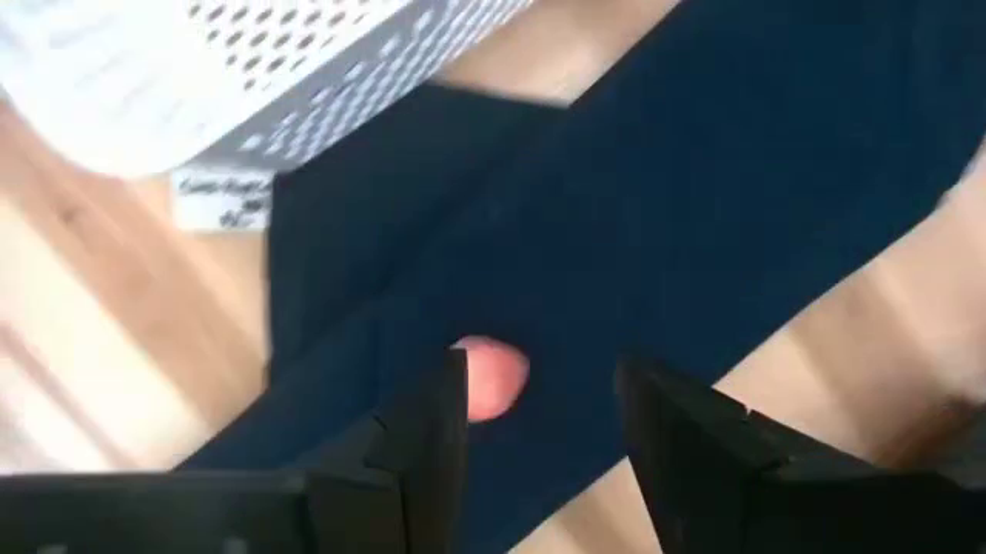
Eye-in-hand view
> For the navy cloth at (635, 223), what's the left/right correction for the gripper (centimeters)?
right: 4.5 centimetres
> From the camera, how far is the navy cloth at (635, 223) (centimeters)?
19.9 centimetres
